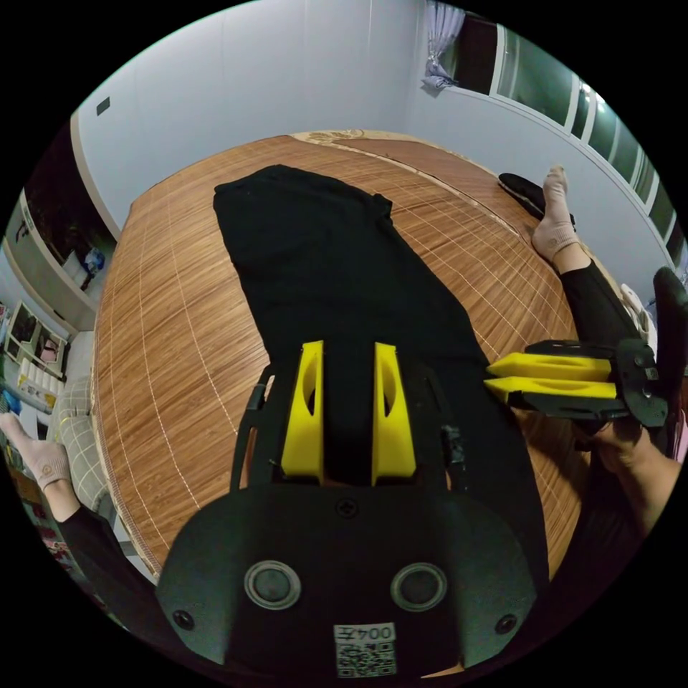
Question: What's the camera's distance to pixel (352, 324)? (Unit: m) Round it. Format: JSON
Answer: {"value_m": 0.20}

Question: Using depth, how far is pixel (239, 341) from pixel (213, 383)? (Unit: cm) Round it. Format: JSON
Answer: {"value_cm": 5}

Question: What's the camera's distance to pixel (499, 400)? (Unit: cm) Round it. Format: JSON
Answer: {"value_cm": 17}

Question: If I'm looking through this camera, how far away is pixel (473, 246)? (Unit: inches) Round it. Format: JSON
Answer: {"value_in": 11}

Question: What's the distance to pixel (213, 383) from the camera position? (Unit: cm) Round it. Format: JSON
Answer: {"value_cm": 17}

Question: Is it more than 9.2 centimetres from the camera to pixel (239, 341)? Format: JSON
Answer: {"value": true}

